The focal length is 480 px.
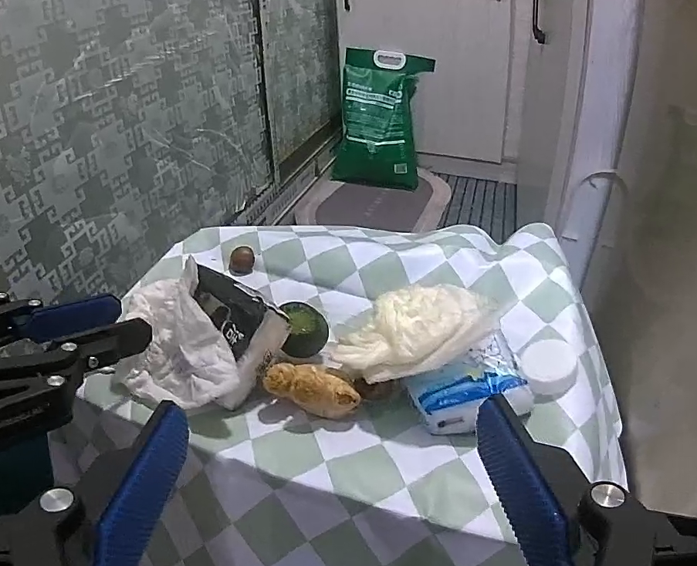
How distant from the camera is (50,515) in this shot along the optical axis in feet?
0.212

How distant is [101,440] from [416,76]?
133.3 cm

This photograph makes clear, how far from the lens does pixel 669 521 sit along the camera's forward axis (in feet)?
0.211

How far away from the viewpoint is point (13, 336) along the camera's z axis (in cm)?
19.6

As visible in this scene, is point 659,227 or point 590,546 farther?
point 659,227

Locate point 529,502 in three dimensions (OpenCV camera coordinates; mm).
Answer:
(36, 43, 82)

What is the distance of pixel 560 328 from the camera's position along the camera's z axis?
0.249 m

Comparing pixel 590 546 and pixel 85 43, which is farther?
pixel 85 43

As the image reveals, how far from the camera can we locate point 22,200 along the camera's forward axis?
19.06 inches

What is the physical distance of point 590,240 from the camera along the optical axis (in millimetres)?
555

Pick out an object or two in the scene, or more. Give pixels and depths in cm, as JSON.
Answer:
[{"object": "white wad", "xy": [417, 327], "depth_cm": 21.9}, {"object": "green-topped cup", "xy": [306, 327], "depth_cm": 24.1}, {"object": "blue-white wrapper", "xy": [456, 385], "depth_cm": 20.6}, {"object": "crumpled white plastic bag", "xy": [178, 342], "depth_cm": 22.1}, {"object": "green-checked cloth", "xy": [348, 489], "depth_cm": 17.9}, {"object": "black packet", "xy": [240, 323], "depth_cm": 22.0}]

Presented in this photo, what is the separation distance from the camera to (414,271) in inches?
12.08

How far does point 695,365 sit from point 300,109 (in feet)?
4.123

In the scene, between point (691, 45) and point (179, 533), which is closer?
point (179, 533)

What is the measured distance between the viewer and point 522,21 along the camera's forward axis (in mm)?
1128

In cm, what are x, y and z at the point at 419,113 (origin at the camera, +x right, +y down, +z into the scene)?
(22.4, -52.5, 140.1)

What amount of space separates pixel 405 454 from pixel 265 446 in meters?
0.062

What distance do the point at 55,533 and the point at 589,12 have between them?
58.3cm
